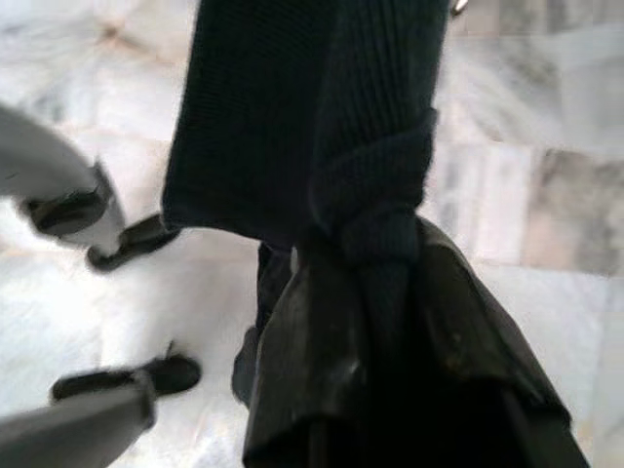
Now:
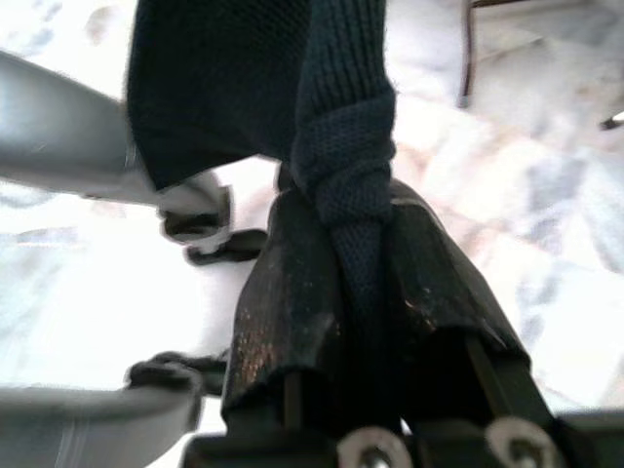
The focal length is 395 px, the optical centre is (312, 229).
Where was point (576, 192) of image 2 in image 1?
[446, 81]
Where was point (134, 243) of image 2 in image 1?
[22, 276]
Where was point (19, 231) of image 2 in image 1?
out of view
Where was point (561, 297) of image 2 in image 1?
[463, 179]
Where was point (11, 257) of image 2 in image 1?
out of view
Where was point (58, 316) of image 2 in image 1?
out of view
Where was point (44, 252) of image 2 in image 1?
out of view
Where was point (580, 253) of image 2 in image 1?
[467, 135]
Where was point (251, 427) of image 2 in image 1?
on the gripper
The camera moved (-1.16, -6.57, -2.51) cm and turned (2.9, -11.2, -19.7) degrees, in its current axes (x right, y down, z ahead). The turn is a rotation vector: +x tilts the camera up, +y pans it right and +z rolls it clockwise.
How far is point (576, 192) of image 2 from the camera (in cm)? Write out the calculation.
Same point in image 1: (446, 81)
Lens distortion: small
Without the rotation = (446, 81) rotated by (-2.9, 11.2, 19.7) degrees = (580, 161)
Parallax in y = 161 − 192 = -31 px
Pixels from centre = 161 − 229 = -68 px
Depth = (focal length × move down − pixels from centre × move ahead) / parallax = (395 × (-6.57) − (-68) × (-2.51)) / (-31) = (-2595.15 − 170.68) / (-31) = -2765.83 / (-31) = 89.2 cm
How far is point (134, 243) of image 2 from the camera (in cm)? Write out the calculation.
Same point in image 1: (22, 276)
Lens distortion: small
Without the rotation = (22, 276) rotated by (-2.9, 11.2, 19.7) degrees = (124, 212)
Parallax in y = 212 − 243 = -31 px
Pixels from centre = 212 − 229 = -17 px
Depth = (focal length × move down − pixels from centre × move ahead) / parallax = (395 × (-6.57) − (-17) × (-2.51)) / (-31) = (-2595.15 − 42.67) / (-31) = -2637.82 / (-31) = 85.1 cm
